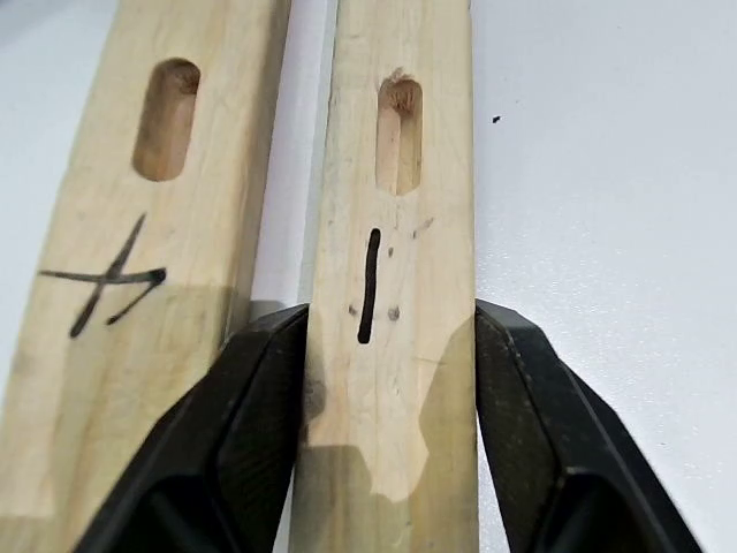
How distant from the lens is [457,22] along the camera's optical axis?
108mm

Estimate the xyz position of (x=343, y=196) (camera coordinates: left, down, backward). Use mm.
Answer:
(10, -26, -95)

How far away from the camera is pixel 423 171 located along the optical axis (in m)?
0.10

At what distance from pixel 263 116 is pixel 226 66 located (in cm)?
1.7

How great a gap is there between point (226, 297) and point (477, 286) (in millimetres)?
71

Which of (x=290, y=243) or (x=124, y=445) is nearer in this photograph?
(x=124, y=445)

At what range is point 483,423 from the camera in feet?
0.26

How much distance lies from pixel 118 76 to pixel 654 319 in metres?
0.17

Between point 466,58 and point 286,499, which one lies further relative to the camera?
point 466,58

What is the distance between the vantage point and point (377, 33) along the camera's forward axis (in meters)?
0.11

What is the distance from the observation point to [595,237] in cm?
10.9

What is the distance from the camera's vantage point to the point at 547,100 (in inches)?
4.70

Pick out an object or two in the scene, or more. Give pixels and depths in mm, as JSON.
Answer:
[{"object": "single stroke", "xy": [370, 286], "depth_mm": 89}]

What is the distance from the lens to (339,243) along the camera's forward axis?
91 mm

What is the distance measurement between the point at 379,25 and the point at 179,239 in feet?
0.28

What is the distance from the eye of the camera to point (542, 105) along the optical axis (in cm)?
11.9

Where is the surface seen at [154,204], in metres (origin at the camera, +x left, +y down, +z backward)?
(0.062, -0.024, -0.095)
